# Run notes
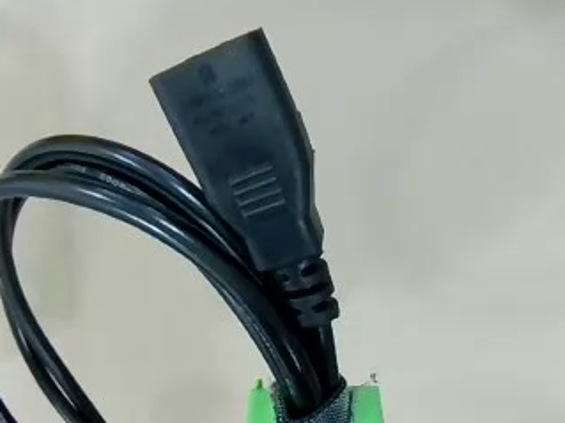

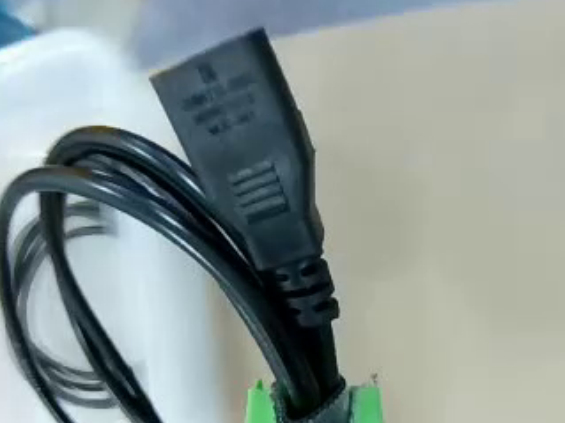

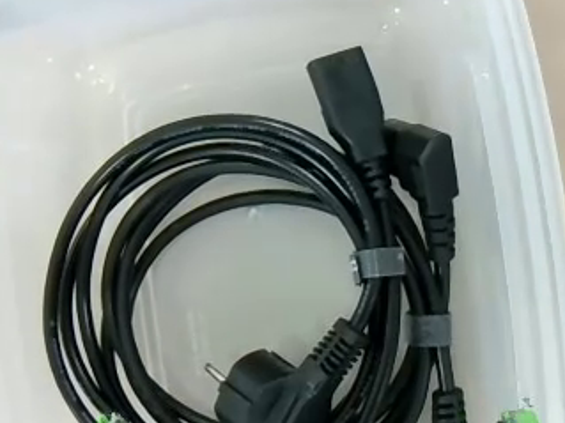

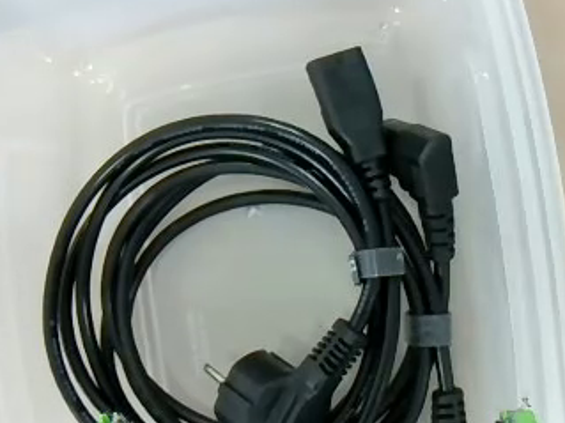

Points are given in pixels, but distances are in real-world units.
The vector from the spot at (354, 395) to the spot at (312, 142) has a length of 10 cm.
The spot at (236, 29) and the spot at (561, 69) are 15 cm apart.
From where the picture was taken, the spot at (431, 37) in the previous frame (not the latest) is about 26 cm away.
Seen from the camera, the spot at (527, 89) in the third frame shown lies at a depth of 17 cm.
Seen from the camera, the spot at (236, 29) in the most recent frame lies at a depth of 29 cm.
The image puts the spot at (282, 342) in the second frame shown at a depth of 14 cm.
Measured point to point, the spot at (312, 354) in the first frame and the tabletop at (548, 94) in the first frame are 23 cm apart.
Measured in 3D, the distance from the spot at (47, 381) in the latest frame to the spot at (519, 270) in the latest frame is 21 cm.
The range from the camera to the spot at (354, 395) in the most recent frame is 24 cm.
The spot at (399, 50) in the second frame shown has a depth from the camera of 40 cm.
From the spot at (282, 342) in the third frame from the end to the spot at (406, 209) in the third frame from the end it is 27 cm.
